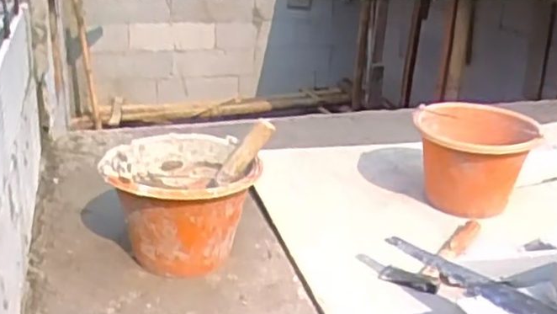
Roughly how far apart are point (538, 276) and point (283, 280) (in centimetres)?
39.3

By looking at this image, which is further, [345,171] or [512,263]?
[345,171]

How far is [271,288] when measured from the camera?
1.074 meters

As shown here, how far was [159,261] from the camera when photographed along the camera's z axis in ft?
3.536

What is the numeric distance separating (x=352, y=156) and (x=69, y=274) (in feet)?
2.589

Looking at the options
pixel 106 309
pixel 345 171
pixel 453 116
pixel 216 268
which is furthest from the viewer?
pixel 345 171

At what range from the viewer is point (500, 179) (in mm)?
1334

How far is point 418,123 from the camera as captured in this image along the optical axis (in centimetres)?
135.8

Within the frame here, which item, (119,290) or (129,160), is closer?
(119,290)

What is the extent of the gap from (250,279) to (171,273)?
0.130 m

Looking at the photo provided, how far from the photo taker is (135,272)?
3.563 ft

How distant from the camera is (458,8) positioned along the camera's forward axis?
109.55 inches

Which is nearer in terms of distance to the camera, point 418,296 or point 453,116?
point 418,296

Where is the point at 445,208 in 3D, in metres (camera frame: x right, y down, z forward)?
(0.355, 0.109, 1.410)

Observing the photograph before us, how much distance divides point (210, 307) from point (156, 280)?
0.116 metres

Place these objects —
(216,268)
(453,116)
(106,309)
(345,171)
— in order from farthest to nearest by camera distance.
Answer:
(345,171) > (453,116) > (216,268) > (106,309)

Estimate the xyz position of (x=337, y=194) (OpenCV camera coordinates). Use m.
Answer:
(0.125, 0.078, 1.397)

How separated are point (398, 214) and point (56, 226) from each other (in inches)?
26.91

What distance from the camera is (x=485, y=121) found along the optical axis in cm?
135.0

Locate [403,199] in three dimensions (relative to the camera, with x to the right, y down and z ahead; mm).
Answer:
(265, 89, 1403)

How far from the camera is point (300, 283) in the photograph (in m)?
1.076

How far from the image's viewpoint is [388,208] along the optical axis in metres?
1.379

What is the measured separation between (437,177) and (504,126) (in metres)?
0.172
